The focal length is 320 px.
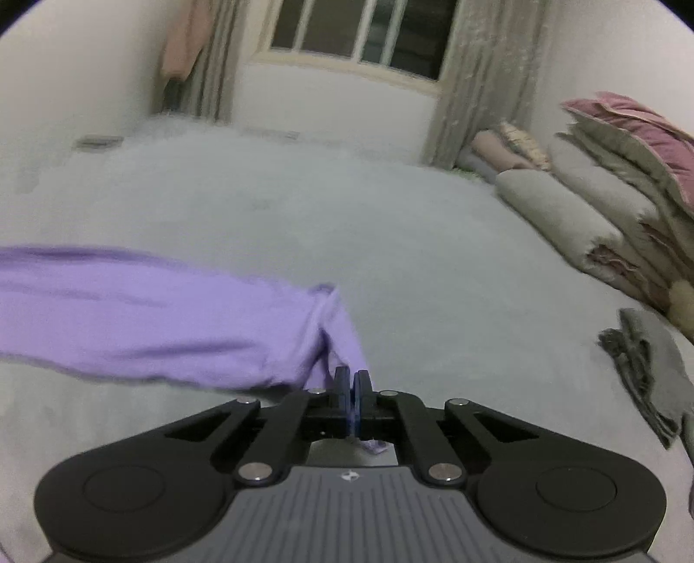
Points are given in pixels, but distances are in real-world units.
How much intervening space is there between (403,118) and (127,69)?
195.5 cm

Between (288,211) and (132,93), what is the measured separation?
2.11 m

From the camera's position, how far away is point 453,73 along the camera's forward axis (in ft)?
5.64

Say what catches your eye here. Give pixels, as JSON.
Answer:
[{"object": "grey clothes", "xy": [651, 360]}]

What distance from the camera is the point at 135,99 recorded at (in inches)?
59.33

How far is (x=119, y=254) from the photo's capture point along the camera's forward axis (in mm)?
239

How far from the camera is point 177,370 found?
167mm

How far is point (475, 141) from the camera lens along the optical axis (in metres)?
1.83

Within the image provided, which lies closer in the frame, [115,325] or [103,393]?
[103,393]

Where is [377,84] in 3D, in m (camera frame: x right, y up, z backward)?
(0.211, 1.528, -1.903)

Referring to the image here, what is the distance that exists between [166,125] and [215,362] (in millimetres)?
1171

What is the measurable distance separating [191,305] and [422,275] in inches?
9.33

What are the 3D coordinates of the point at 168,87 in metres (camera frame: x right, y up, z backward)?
(-1.247, 1.492, -1.629)

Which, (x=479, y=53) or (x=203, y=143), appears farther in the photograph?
(x=479, y=53)

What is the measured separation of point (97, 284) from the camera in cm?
20.2

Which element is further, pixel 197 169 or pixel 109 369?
pixel 197 169

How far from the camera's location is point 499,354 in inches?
10.07

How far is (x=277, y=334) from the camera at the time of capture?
20.0 centimetres
